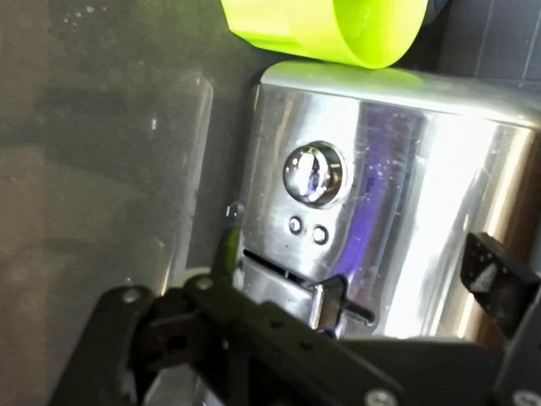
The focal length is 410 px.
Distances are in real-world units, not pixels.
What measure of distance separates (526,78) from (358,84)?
0.271 meters

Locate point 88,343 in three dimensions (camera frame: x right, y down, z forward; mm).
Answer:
(-40, 31, 92)

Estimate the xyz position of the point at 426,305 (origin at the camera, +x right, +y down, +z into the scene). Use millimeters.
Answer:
(80, 53, 211)

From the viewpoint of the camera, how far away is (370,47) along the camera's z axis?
239 mm

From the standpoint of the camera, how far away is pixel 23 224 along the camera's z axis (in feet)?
0.811

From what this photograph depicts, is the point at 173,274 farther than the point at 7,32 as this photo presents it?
Yes

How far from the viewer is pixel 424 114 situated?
204mm

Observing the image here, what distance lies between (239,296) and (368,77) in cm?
16.5

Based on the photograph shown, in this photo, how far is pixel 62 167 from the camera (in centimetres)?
25.2

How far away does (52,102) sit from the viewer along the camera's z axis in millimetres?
240

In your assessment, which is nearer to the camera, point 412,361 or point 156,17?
point 412,361

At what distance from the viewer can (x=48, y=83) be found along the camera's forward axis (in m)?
0.236

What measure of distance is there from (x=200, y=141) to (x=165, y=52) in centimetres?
6.5

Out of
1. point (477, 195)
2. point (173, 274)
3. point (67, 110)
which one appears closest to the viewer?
point (477, 195)

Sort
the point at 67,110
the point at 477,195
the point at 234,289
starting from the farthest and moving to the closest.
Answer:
1. the point at 67,110
2. the point at 477,195
3. the point at 234,289

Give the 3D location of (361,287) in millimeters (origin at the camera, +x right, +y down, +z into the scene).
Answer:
(50, 47, 228)

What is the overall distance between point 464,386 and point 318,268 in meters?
0.162

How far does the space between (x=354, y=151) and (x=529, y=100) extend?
0.086m

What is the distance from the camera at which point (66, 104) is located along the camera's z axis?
0.802 feet

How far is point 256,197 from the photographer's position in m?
0.278

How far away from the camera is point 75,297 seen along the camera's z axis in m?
0.280

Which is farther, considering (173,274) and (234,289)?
(173,274)

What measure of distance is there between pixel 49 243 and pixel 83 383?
0.675ft
